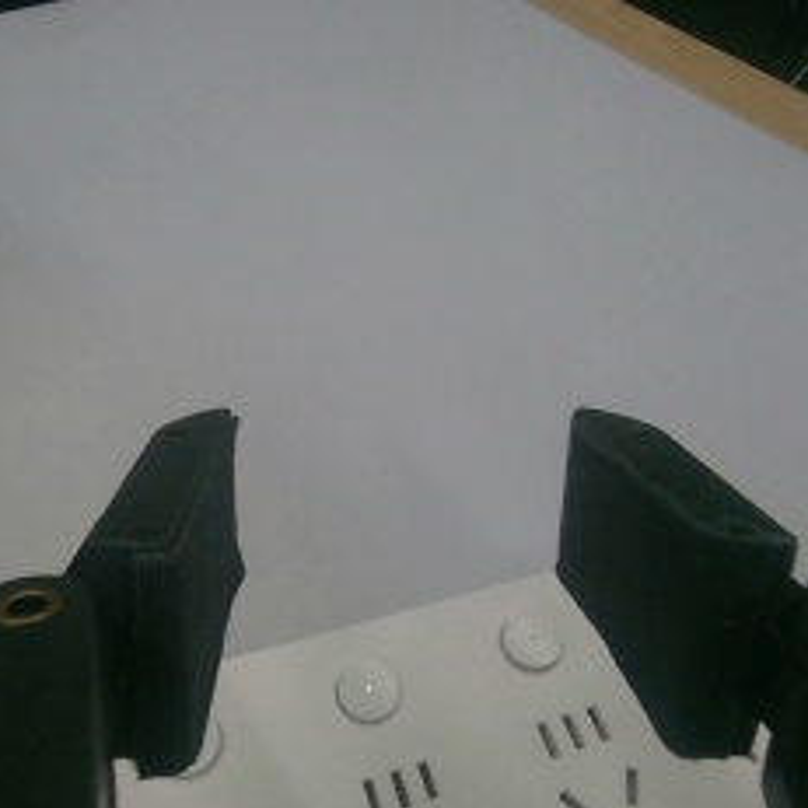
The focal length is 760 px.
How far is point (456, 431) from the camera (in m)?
0.268
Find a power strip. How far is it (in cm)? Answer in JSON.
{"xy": [435, 725], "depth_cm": 17.3}
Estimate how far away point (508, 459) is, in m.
0.261
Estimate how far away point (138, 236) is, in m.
0.330
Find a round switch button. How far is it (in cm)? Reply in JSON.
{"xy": [365, 690], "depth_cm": 17.6}
